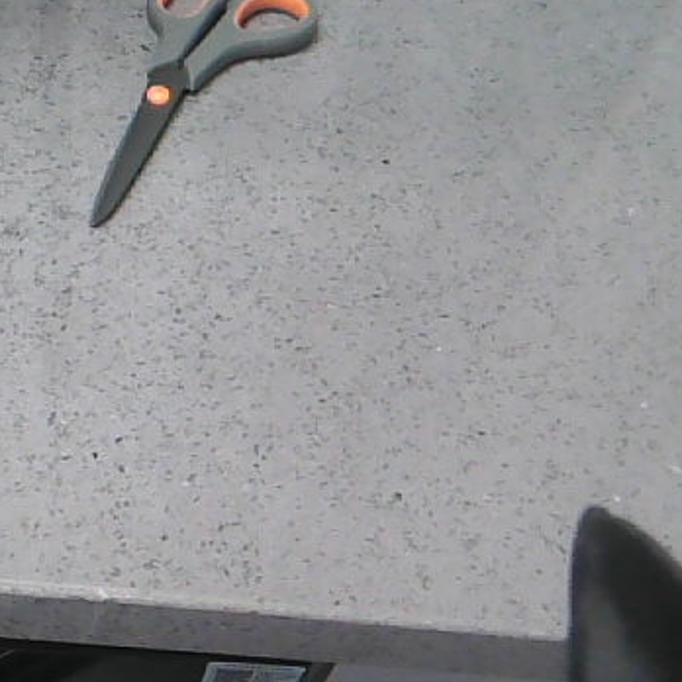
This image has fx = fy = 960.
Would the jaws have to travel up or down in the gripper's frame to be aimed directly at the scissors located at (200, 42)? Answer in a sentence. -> For pointing at the scissors located at (200, 42), the required vertical shift in the tool frame is up.
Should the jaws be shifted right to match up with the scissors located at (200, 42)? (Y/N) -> N
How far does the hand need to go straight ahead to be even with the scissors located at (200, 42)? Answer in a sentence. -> The fingertips would draw level with the scissors located at (200, 42) after a forward move of 37.8 centimetres.
